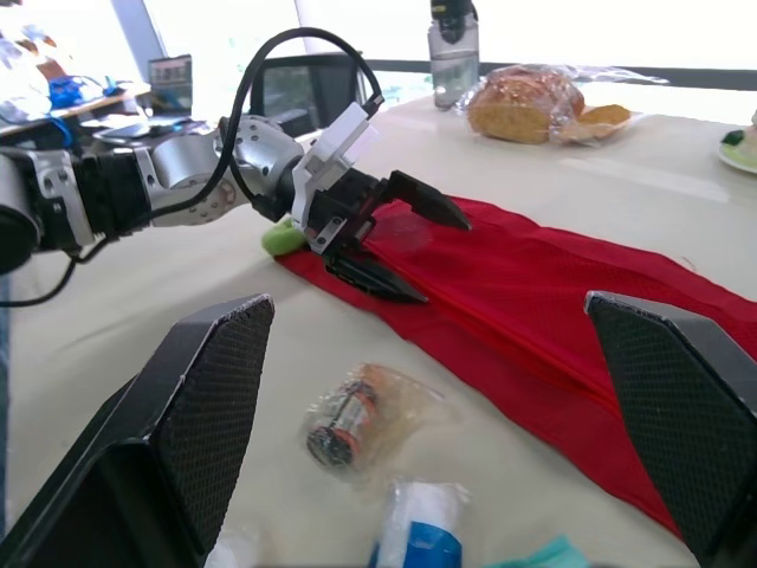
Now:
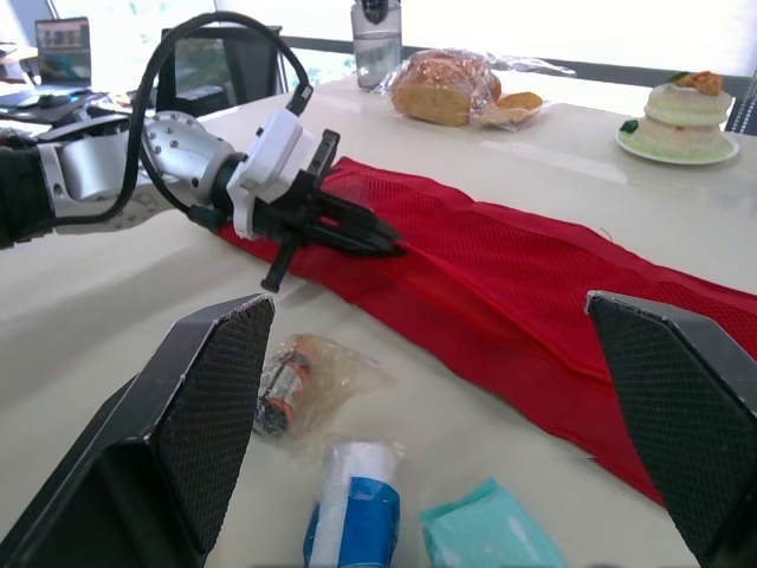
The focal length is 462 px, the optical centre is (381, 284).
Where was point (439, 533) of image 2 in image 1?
out of view
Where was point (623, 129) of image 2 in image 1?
[726, 141]
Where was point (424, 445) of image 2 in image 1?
[489, 490]
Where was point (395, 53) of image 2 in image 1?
[472, 71]
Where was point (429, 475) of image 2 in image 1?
[495, 523]
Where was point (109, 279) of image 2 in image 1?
[196, 302]
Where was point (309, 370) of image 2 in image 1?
[375, 402]
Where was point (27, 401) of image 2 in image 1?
hidden
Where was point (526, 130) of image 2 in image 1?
[612, 146]
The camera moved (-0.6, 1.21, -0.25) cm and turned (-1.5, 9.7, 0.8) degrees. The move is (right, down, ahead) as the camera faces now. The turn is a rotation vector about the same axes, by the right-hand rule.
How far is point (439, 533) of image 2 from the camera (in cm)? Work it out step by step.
In image 1: out of view, so can't triangulate
Depth ≈ 18.1 cm
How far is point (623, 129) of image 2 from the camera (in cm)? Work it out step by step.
In image 1: (726, 141)
Lens distortion: small
Without the rotation = (726, 141) rotated by (1.5, -9.7, -0.8) degrees = (617, 139)
Disparity in y = 139 - 129 = 10 px
Pixels from centre = 139 - 284 = -145 px
Depth = (focal length × move down - pixels from centre × move ahead) / disparity = (462 × 1.21 - (-145) × (-0.25)) / 10 = (559.02 - 36.25) / 10 = 522.77 / 10 = 52.3 cm
